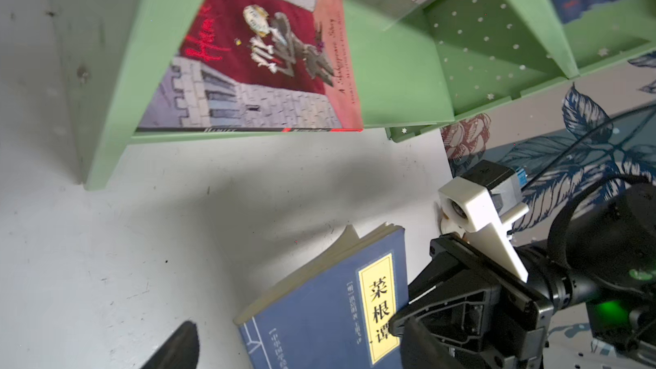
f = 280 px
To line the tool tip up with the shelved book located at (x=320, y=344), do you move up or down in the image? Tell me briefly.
Looks like down.
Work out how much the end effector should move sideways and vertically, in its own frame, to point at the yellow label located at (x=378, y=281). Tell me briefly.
It's 2.4 inches right and 2.8 inches down.
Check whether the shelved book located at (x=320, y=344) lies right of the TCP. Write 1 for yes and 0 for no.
1
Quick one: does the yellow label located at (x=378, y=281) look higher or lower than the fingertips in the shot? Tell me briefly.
In the shot, the yellow label located at (x=378, y=281) appears higher than the fingertips.
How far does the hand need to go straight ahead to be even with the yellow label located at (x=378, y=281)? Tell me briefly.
About 3.5 inches.
